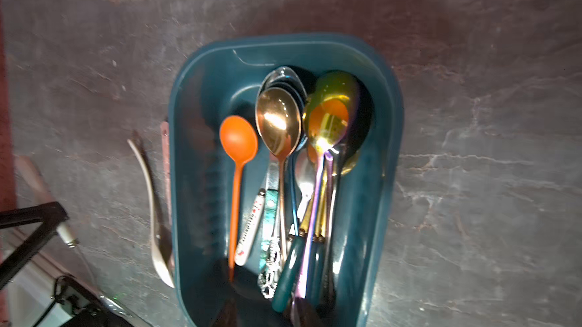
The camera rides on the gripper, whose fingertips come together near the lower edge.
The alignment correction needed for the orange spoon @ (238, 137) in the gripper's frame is 3 cm to the left and 3 cm up.
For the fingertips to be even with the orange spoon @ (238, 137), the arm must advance 14 cm.
